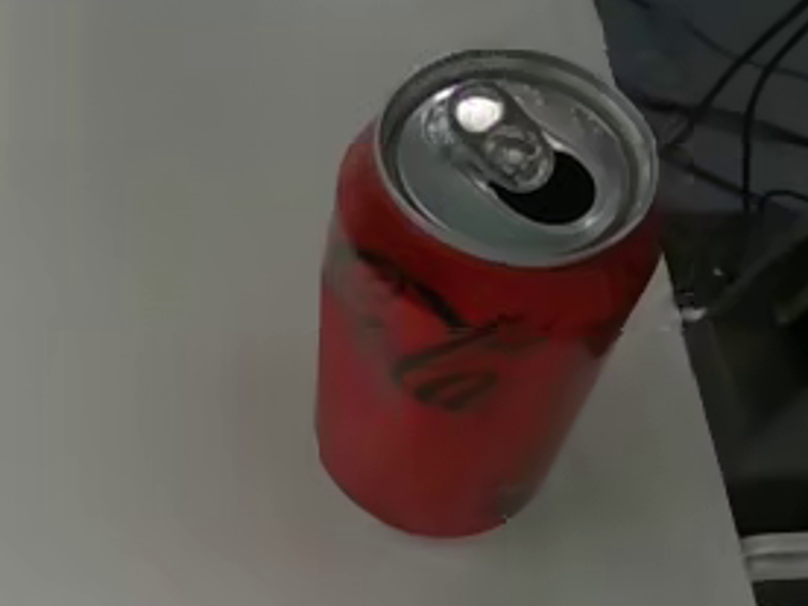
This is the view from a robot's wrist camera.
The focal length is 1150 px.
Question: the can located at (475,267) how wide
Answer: 6.1 centimeters wide.

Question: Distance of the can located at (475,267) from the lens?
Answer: The camera is 21.1 centimeters from the can located at (475,267).

